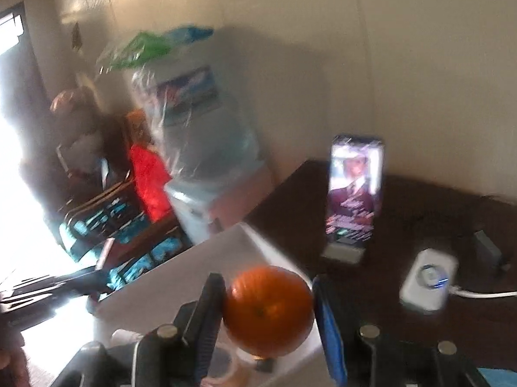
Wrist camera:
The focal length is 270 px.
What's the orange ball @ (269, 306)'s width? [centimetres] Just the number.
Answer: 3.7
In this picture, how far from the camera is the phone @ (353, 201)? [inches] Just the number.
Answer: 14.7
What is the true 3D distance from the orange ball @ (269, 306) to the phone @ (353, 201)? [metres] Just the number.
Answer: 0.304
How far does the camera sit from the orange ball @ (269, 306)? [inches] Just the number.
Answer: 4.0
